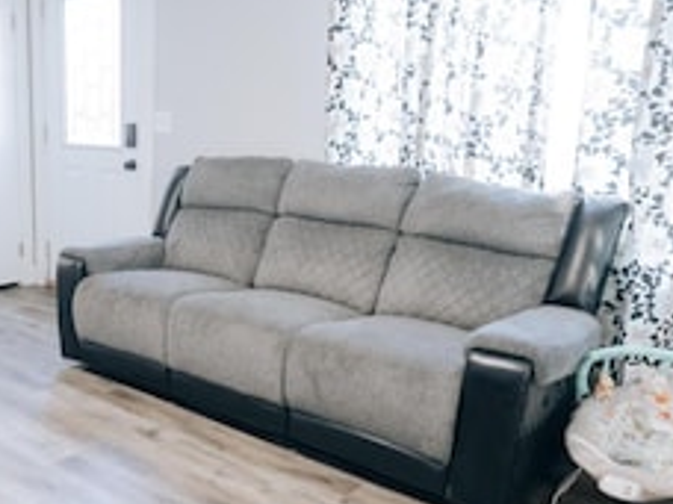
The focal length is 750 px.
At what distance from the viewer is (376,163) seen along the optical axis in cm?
364

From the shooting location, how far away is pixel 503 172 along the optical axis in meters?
3.33

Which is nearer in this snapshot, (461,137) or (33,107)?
(461,137)

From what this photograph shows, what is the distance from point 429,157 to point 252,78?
3.50 ft

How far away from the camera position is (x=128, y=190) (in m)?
4.53

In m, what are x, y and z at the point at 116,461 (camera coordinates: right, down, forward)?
(-0.82, 0.78, 2.64)

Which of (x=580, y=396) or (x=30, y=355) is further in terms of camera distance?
(x=30, y=355)

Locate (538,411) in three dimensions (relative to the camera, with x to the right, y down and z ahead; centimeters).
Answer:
(57, 51, 260)

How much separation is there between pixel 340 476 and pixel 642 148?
155 centimetres

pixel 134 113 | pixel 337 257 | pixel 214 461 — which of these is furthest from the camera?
pixel 134 113

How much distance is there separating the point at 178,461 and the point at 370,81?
6.26 feet

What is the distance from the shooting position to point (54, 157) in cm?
489

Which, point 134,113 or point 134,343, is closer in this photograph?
point 134,343

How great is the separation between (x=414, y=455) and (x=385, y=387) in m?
0.23

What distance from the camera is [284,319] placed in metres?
2.96

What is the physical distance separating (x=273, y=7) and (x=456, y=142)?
3.92 feet

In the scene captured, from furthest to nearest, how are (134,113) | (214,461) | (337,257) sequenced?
1. (134,113)
2. (337,257)
3. (214,461)

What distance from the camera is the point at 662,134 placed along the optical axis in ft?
9.91

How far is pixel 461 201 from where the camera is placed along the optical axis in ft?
10.4

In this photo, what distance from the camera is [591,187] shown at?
3.18 m

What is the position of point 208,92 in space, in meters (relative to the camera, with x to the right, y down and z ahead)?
(-0.73, -0.87, 4.11)

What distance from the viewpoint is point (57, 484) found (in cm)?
242

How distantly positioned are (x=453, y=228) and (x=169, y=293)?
116cm
